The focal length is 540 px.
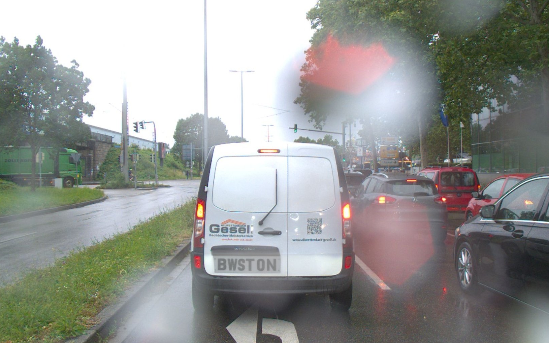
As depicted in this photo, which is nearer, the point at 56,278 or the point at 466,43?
the point at 56,278

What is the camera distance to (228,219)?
5.48 m

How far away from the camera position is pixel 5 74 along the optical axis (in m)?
29.9

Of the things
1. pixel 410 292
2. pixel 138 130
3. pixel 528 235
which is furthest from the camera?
pixel 138 130

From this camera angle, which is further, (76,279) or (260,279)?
(76,279)

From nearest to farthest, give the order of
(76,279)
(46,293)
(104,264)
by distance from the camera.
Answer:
(46,293)
(76,279)
(104,264)

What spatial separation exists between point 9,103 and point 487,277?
31516 mm

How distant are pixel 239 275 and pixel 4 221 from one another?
17.0m

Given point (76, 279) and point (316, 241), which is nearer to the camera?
point (316, 241)

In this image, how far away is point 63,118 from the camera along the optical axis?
30466 mm

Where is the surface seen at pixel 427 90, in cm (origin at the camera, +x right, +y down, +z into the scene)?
(814, -412, 2879)

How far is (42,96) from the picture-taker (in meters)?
30.1

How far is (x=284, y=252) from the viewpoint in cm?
543

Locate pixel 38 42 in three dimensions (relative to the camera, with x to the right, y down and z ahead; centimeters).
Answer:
(-1323, -689, 3072)

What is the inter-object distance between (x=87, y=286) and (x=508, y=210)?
4.79 meters

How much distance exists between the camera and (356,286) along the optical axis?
5428mm

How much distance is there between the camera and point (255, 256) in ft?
17.9

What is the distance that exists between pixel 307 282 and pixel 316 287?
124 millimetres

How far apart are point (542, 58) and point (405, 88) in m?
15.4

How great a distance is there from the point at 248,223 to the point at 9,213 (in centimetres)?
1794

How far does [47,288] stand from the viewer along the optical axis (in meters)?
5.96

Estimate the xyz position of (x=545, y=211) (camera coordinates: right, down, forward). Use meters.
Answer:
(2.60, 0.36, 5.19)

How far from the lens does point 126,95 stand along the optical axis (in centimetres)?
5255
